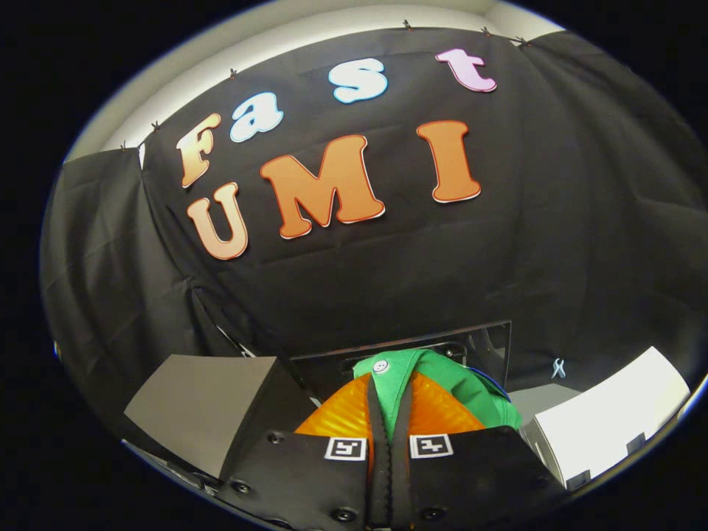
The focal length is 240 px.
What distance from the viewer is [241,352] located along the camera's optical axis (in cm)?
116.9

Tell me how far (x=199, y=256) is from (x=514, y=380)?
173.5 centimetres

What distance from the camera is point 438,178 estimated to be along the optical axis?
70.0 centimetres

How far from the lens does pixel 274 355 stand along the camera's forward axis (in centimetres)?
113.5

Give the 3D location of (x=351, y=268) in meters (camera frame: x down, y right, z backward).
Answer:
(0.013, -0.010, -0.853)

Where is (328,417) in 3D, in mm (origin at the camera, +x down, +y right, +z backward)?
(77, -14, -88)

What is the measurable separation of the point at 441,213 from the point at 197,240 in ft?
3.495

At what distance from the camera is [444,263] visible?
784mm

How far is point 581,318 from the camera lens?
2.260 ft

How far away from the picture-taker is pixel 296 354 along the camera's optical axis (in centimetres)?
108.3

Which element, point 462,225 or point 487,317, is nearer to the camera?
point 462,225

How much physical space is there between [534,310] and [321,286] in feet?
2.846

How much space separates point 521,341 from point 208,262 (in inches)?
58.59

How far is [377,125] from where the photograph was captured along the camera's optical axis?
67.5 centimetres

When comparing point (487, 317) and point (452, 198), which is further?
point (487, 317)

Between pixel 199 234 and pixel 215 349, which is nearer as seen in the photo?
pixel 199 234

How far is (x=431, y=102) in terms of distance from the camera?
24.22 inches

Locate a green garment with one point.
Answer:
(450, 379)
